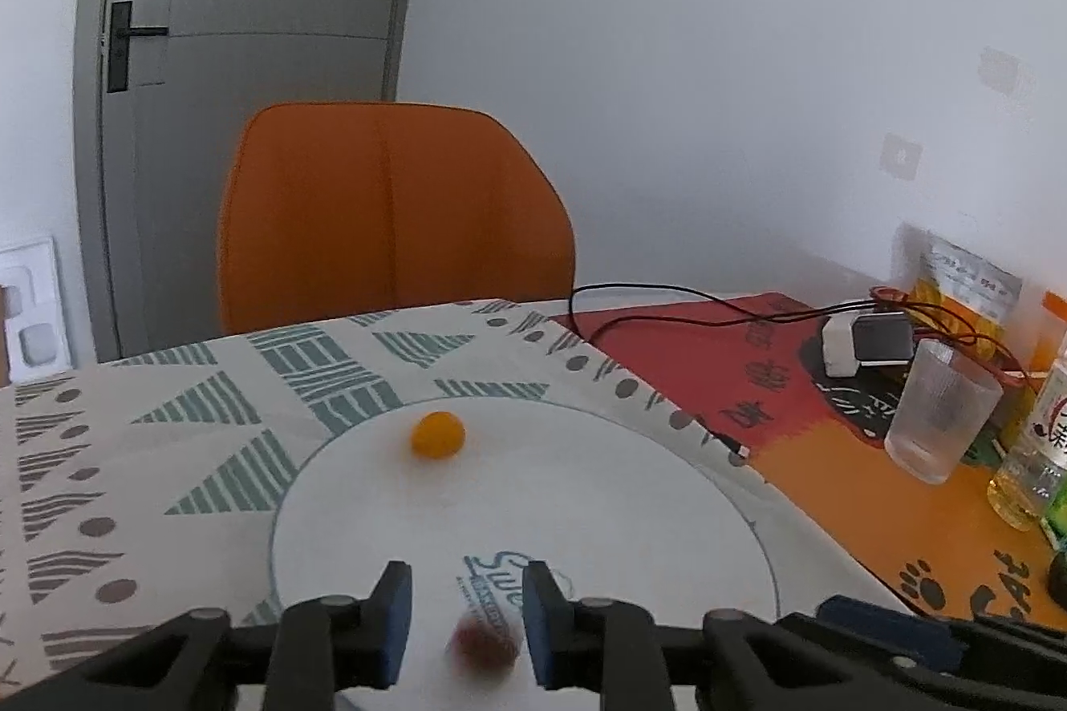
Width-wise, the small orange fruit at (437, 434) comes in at 2.8 cm.
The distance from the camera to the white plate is 28.7 cm.
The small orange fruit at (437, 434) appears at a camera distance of 29.2 cm.
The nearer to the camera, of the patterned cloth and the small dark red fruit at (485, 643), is the small dark red fruit.
